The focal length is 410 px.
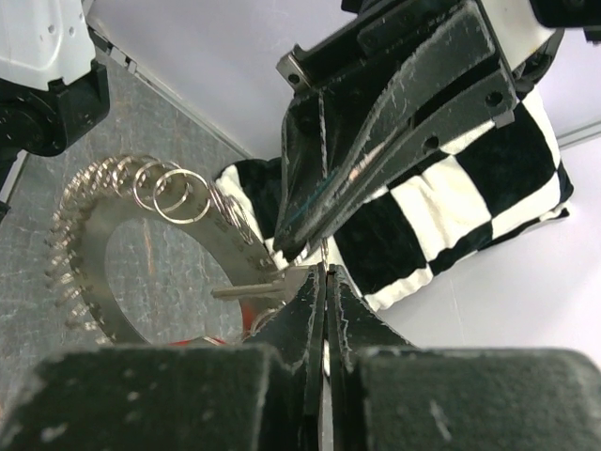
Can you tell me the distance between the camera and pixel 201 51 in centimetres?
67.5

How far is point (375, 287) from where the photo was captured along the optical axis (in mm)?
711

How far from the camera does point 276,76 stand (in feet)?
2.35

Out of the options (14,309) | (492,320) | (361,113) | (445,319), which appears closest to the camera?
(361,113)

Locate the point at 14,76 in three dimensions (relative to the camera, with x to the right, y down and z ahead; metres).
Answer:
(-0.210, -0.110, 0.314)

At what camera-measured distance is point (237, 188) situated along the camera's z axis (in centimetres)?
70.4

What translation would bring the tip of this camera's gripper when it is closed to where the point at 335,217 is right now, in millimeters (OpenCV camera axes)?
(5, -21, 24)

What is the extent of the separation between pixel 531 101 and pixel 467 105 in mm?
596

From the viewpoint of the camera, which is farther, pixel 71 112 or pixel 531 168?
pixel 531 168

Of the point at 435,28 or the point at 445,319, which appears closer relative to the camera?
the point at 435,28

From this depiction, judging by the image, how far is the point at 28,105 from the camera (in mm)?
328

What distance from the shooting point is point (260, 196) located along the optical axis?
72.5cm

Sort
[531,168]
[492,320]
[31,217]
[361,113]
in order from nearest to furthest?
1. [361,113]
2. [31,217]
3. [531,168]
4. [492,320]

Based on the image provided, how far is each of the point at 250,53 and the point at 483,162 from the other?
0.43 m

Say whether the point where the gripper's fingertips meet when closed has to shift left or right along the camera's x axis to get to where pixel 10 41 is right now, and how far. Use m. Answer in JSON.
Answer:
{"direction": "left", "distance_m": 0.214}

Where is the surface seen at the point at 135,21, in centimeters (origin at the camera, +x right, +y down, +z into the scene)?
(-24.7, -30.8, 63.1)

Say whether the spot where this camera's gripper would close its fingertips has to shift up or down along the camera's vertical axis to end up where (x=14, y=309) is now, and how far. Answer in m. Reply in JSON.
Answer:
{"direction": "down", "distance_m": 0.060}

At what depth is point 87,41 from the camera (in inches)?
13.32

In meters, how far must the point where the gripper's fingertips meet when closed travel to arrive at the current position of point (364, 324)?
0.06

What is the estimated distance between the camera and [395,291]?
730 mm

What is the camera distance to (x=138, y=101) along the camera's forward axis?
0.61 meters

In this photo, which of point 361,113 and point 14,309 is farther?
point 14,309

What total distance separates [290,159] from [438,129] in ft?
0.23

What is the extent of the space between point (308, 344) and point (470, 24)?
143mm

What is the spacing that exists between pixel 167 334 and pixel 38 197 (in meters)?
0.21

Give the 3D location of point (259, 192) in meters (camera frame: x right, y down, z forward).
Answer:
(-0.071, -0.059, 0.729)

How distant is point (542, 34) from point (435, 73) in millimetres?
55
